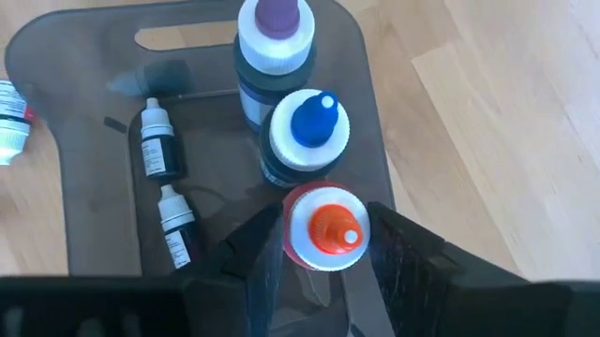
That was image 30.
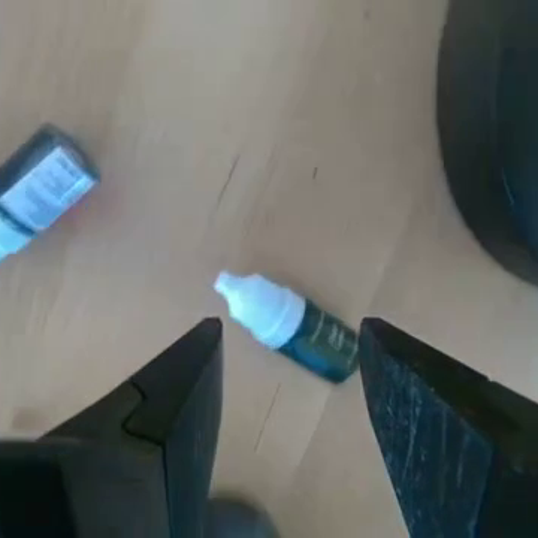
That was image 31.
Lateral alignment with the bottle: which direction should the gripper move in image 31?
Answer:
left
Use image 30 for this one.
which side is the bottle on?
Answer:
left
